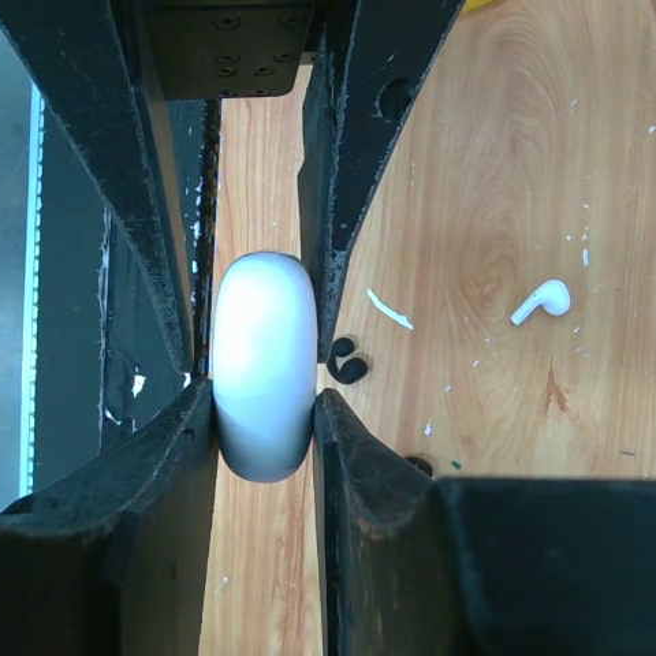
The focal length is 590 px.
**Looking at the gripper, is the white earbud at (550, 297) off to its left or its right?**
right

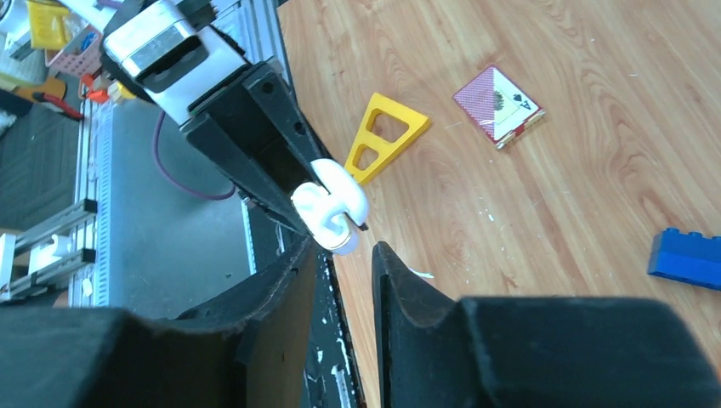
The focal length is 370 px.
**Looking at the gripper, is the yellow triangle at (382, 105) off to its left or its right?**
right

